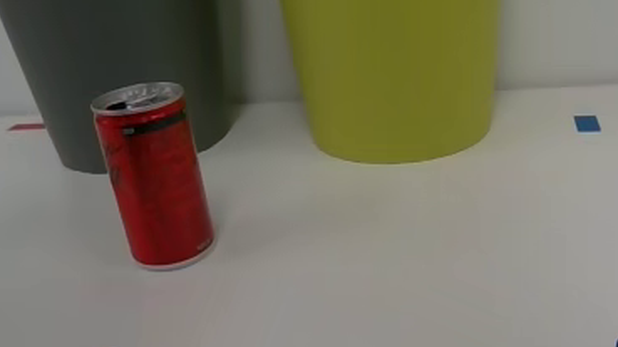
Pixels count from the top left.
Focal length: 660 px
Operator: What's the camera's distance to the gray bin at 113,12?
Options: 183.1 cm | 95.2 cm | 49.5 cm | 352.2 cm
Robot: 49.5 cm
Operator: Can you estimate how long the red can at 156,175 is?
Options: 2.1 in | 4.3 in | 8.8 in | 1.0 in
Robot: 4.3 in
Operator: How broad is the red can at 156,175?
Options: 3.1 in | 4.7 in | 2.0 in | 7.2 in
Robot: 2.0 in
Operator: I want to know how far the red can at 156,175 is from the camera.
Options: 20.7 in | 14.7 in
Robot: 14.7 in
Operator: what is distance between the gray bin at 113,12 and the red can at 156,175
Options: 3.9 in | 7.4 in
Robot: 7.4 in
